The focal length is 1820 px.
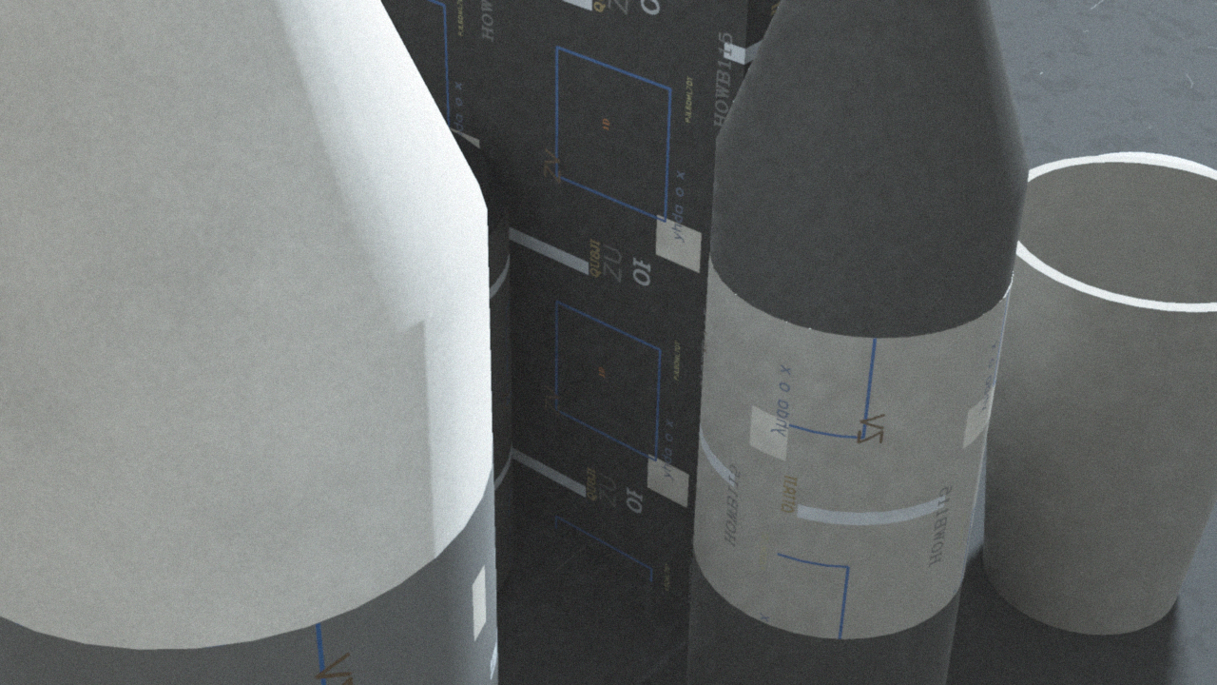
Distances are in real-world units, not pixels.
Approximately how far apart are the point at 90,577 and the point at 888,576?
200 millimetres

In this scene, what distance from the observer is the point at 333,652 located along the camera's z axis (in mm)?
223

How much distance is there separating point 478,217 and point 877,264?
12.2cm

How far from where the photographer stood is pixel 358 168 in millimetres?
203

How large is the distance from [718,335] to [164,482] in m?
0.175

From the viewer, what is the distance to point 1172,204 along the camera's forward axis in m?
0.433

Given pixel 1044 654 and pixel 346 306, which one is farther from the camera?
pixel 1044 654

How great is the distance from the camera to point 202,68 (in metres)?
0.191

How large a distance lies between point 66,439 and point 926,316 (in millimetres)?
182

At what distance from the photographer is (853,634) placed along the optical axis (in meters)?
0.378

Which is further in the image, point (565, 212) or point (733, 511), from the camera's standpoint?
point (565, 212)

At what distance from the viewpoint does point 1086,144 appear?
2.151ft

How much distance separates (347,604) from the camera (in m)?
0.220

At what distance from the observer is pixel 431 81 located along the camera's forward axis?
0.426 meters

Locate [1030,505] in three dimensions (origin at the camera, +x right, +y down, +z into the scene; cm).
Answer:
(9.9, 3.8, 42.5)

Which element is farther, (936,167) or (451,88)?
(451,88)

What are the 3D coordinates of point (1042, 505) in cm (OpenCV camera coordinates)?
(10.1, 3.8, 42.2)

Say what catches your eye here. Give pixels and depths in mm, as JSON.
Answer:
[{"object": "cup", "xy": [1105, 394], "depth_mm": 394}]
